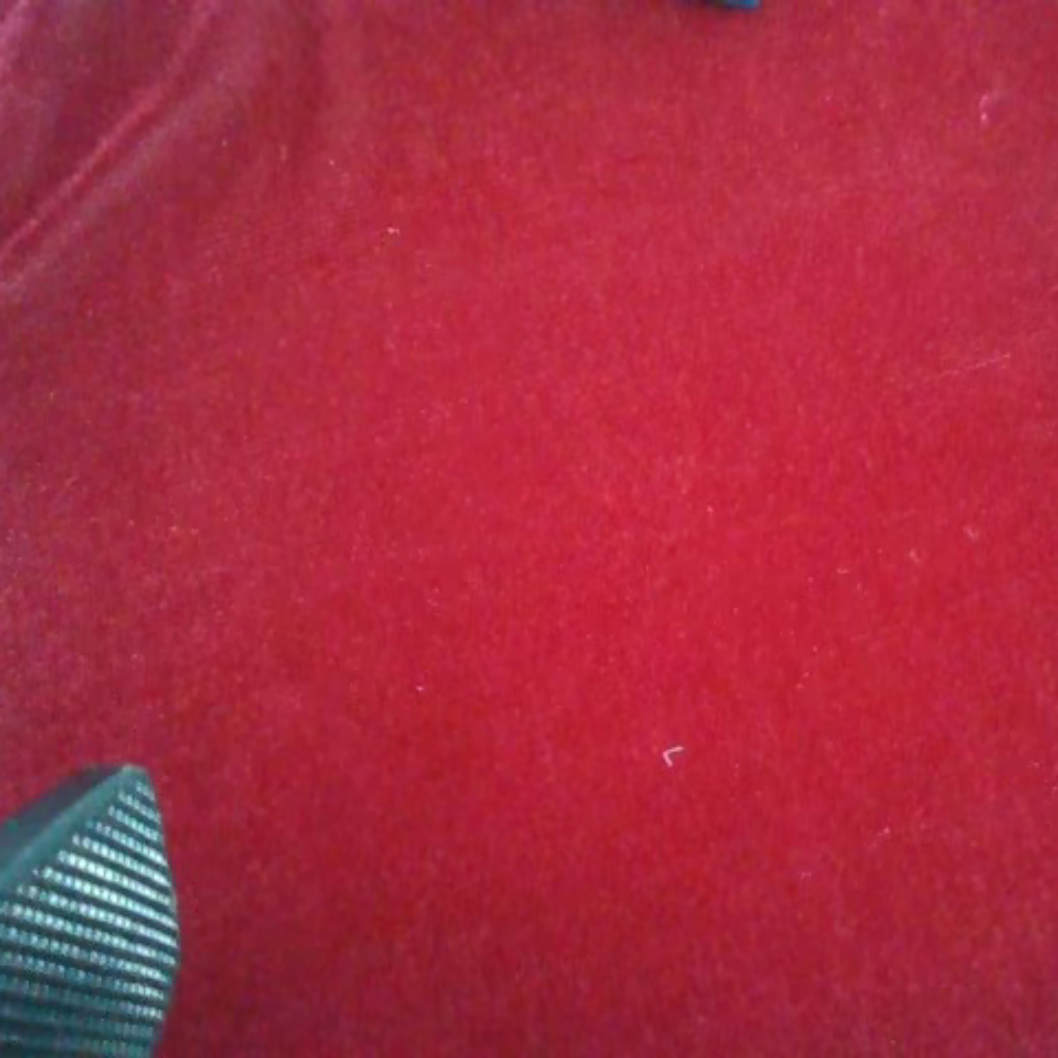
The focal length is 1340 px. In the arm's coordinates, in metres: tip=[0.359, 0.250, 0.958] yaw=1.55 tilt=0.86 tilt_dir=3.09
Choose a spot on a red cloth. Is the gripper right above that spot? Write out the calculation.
Red cloth: pixel (488, 406)
Spot straight below the gripper: (662, 1049)
Offset right in the picture ≈ -0.042 m
Offset up in the picture ≈ 0.163 m
Picture right, in the arm's axes = (cos(yaw), sin(yaw)) = (cos(1.55), sin(1.55)) = (0.021, 1.000)
Picture up, in the arm's axes = (-sin(yaw), cos(yaw)) = (-1.000, 0.021)
Move = offset right × picture right + offset up × picture up = -0.042 × (0.021, 1.000) + 0.163 × (-1.000, 0.021) = (-0.164, -0.039) m
New position = tip + move = (0.359, 0.250) + (-0.164, -0.039) = (0.195, 0.211) m
Length of the move = √((-0.164)² + (-0.039)²) = 0.169 m
Lined up (within 0.02 m)? 0.169 ≥ 0.02, so no
